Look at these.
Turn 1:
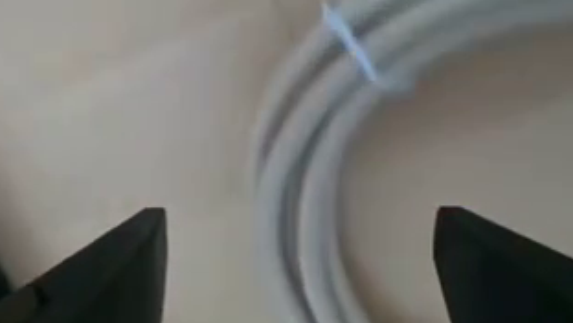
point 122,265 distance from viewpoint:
8.1 centimetres
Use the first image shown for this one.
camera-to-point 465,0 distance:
11.1 centimetres
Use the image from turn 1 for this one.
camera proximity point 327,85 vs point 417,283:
Point 327,85
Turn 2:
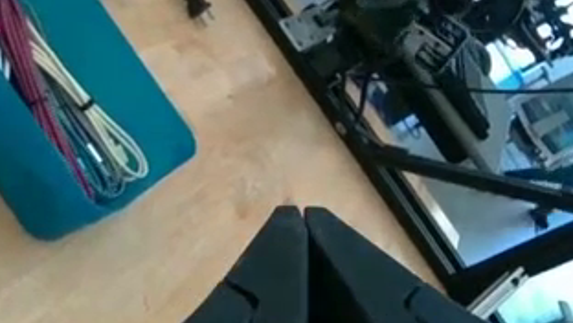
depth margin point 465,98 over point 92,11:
71.1 centimetres
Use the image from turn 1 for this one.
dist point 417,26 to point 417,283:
7.6 centimetres
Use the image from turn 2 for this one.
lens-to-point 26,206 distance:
35.3 centimetres
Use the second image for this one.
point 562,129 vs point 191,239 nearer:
Point 191,239
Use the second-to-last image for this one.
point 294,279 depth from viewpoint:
15.4 centimetres
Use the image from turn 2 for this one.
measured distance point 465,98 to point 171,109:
82.2 centimetres
